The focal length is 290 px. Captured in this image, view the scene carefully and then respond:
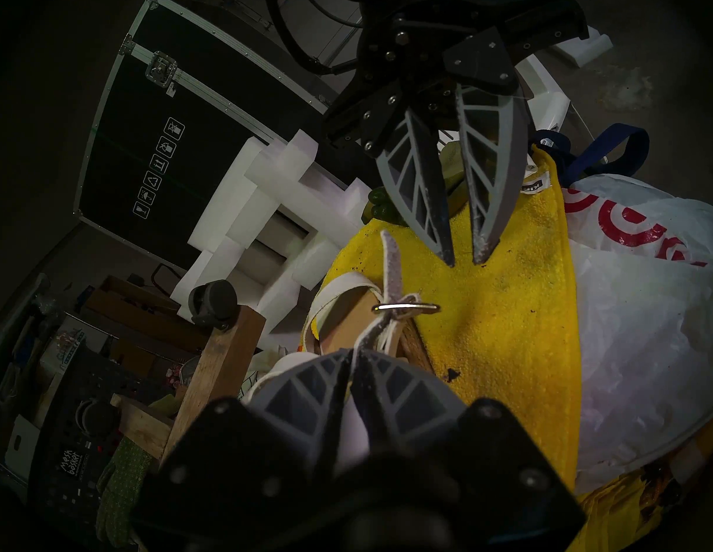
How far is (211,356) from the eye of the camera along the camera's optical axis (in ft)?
0.97

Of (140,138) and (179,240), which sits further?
(179,240)

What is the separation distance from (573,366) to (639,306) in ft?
0.14

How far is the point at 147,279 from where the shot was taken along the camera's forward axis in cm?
271.9

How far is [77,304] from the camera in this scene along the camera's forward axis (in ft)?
6.28

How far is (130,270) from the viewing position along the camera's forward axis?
2598 millimetres

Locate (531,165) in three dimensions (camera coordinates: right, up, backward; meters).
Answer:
(0.129, 0.081, -0.195)

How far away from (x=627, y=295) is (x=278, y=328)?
1.15 meters

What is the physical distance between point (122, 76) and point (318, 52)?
218.5 cm

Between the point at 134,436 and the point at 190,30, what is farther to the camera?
the point at 190,30

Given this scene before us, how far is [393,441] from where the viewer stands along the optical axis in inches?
2.69

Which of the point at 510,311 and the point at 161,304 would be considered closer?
the point at 510,311

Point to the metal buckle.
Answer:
(405, 308)

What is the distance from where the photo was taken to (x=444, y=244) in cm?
13.0

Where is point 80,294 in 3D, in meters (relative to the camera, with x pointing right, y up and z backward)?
(-2.339, -0.154, -2.039)

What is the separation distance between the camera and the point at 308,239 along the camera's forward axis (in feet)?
3.64

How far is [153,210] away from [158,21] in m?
0.76

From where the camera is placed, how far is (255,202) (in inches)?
33.77
